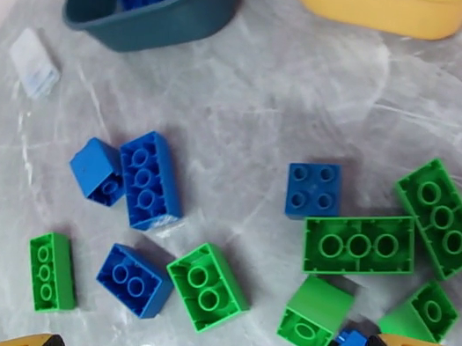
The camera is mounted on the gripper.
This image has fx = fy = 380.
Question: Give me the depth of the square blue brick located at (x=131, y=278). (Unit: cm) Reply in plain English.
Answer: The square blue brick located at (x=131, y=278) sits about 24.0cm away.

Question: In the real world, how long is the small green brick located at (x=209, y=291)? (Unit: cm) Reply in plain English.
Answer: 4.9cm.

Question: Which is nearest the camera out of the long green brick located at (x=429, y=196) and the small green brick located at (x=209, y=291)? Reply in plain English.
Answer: I'd say the long green brick.

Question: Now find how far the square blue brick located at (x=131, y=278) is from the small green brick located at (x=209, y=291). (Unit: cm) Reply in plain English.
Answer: Just about 5.6cm.

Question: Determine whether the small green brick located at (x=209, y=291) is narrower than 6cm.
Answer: yes

